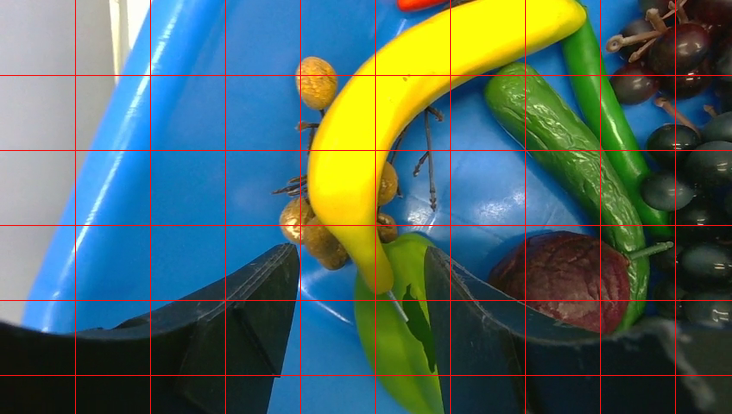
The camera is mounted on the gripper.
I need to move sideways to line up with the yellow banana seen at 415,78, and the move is 2.2 cm right.
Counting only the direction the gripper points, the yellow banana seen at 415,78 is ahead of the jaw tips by 5.4 cm.
